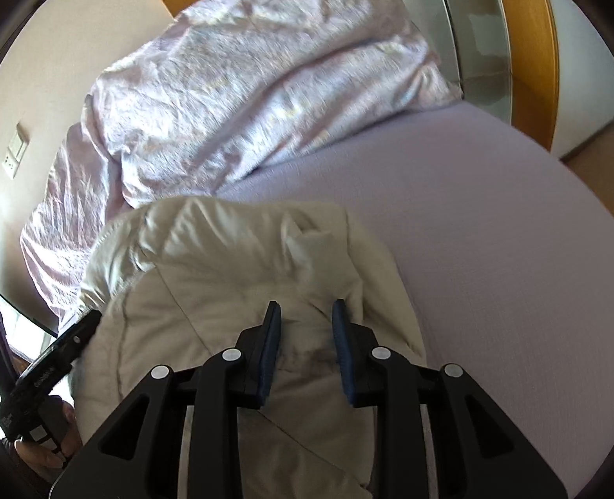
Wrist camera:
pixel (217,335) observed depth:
4.4 in
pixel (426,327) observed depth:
5.1 in
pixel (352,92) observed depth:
9.8 in
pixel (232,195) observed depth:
12.7 in
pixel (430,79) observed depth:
9.0 in
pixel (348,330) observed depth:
3.5 in
